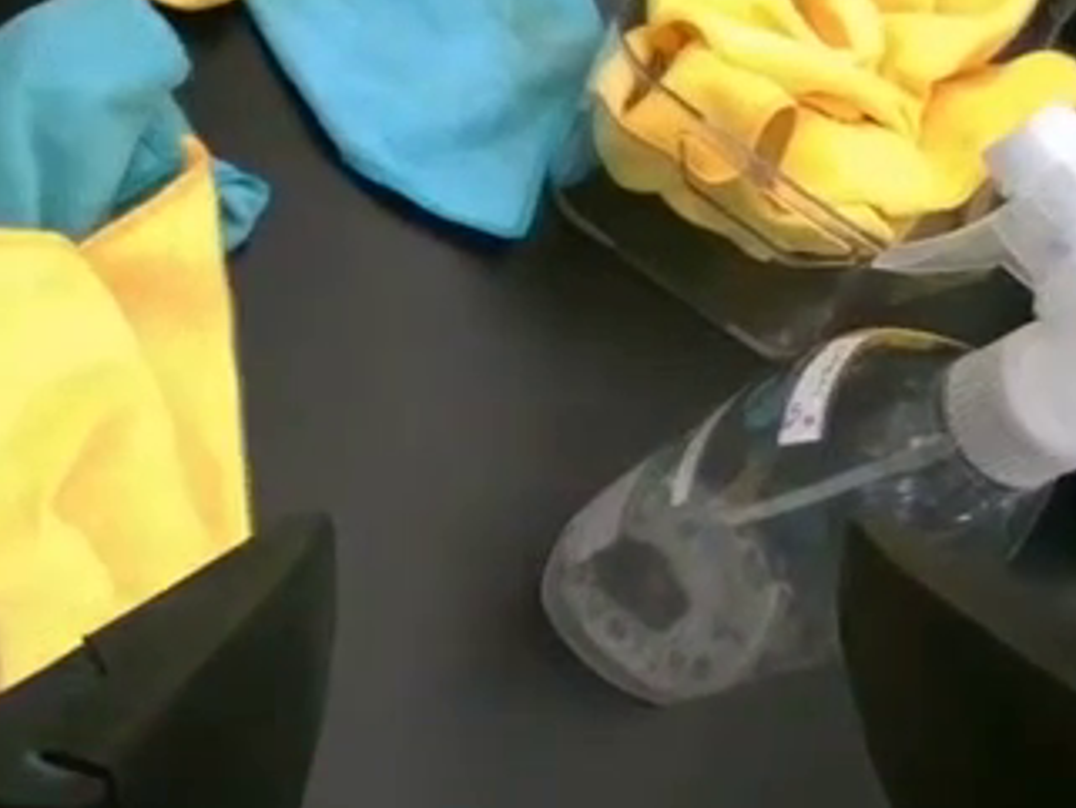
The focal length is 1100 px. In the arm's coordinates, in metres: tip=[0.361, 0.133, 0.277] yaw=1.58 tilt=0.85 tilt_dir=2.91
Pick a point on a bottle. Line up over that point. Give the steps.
Bottle: pixel (893, 467)
Spot straight below the gripper: (308, 794)
Gap right in the image ≈ 0.114 m
Gap up in the image ≈ 0.060 m
Image right, in the arm's axes = (cos(yaw), sin(yaw)) = (cos(1.58), sin(1.58)) = (-0.009, 1.000)
Image up, in the arm's axes = (-sin(yaw), cos(yaw)) = (-1.000, -0.009)
Move = gap right × image right + gap up × image up = 0.114 × (-0.009, 1.000) + 0.060 × (-1.000, -0.009) = (-0.061, 0.113) m
Target = tip + move = (0.361, 0.133) + (-0.061, 0.113) = (0.300, 0.246) m
Distance to move = √((-0.061)² + 0.113²) = 0.128 m
Lined up before the move (within 0.02 m)? 0.128 ≥ 0.02, so no
